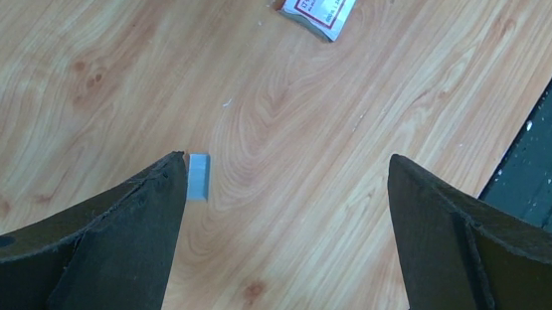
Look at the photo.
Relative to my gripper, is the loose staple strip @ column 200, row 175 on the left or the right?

left

